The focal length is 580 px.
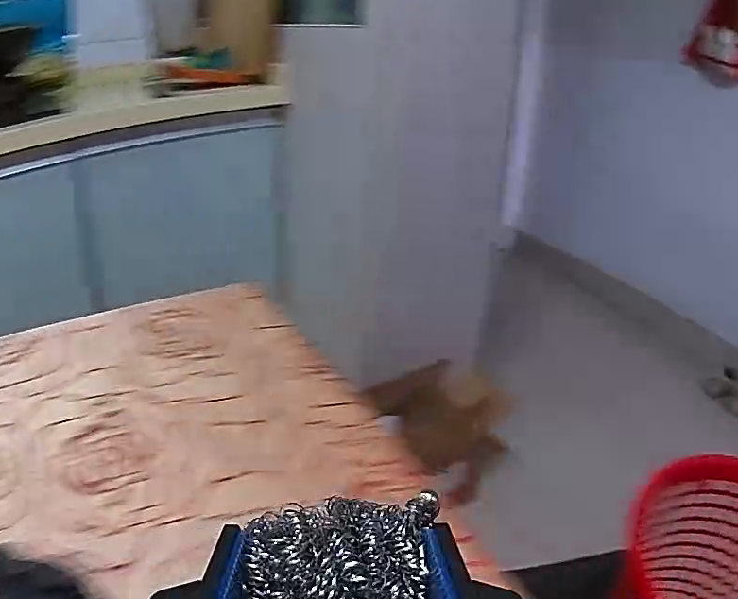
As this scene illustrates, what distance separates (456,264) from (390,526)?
989 mm

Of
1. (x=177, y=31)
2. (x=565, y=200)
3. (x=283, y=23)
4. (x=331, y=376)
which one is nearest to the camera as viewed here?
(x=331, y=376)

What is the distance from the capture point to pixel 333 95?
35.91 inches

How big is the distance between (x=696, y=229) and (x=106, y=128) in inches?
71.31

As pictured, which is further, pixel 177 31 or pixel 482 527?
pixel 177 31

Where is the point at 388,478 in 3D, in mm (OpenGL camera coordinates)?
(11, -97, -308)

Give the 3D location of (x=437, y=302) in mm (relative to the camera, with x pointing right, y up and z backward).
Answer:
(128, -5, -1098)

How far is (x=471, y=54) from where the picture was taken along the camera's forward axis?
35.30 inches

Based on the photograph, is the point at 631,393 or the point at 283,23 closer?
the point at 283,23

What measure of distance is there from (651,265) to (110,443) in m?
2.06

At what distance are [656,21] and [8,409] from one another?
2.12 meters

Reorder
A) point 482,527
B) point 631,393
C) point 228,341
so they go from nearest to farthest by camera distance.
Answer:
point 228,341 → point 482,527 → point 631,393

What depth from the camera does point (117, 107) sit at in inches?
34.44

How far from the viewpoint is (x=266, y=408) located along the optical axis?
1.170ft

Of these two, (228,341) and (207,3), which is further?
(207,3)

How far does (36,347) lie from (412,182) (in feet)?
2.19

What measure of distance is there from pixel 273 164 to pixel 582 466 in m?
0.97

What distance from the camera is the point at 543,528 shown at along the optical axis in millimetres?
1117

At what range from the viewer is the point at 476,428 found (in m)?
1.08

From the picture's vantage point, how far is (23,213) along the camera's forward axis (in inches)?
32.27

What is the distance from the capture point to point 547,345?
5.864 feet

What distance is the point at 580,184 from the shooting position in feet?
7.10

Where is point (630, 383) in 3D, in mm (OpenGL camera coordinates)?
(800, -228, -1640)
